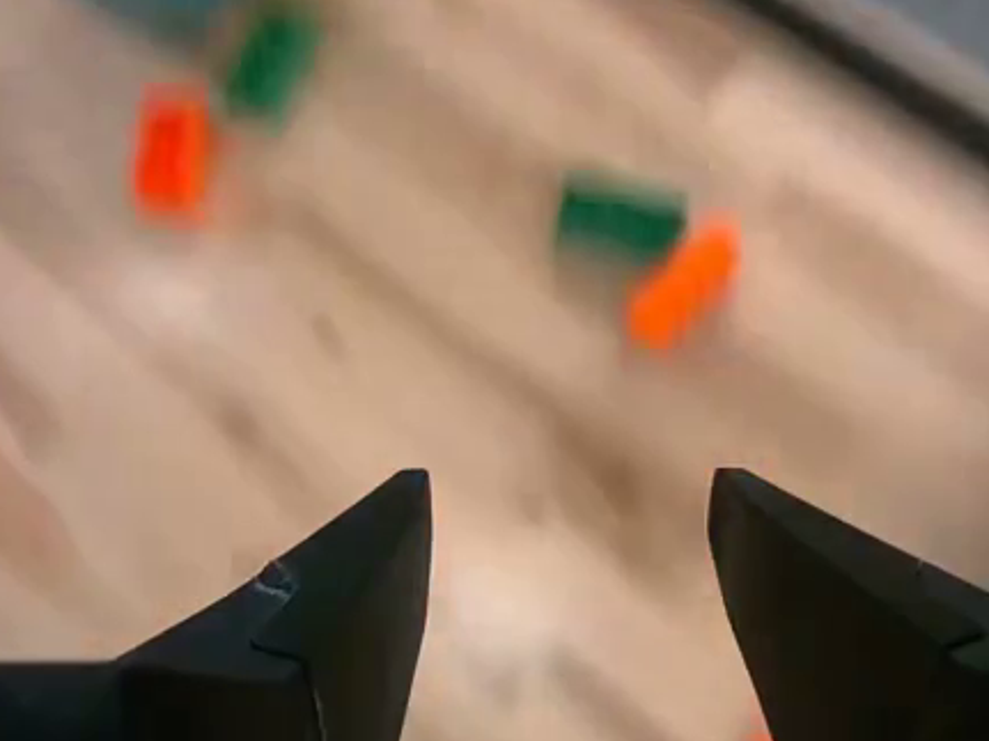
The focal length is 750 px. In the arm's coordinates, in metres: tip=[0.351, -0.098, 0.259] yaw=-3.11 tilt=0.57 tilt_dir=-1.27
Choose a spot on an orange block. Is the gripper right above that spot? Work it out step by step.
Orange block: pixel (177, 129)
Spot straight below the gripper: (630, 515)
Offset right in the image: about -0.244 m
Offset up in the image: about 0.210 m
Image right, in the arm's axes = (cos(yaw), sin(yaw)) = (cos(-3.11), sin(-3.11)) = (-1.000, -0.032)
Image up, in the arm's axes = (-sin(yaw), cos(yaw)) = (0.032, -1.000)
Move = offset right * image right + offset up * image up = -0.244 * (-1.000, -0.032) + 0.210 * (0.032, -1.000) = (0.251, -0.202) m
New position = tip + move = (0.351, -0.098) + (0.251, -0.202) = (0.602, -0.300) m
Distance to move = sqrt(0.251^2 + (-0.202)^2) = 0.322 m
Lined up (within 0.02 m)? 0.322 >= 0.02, so no
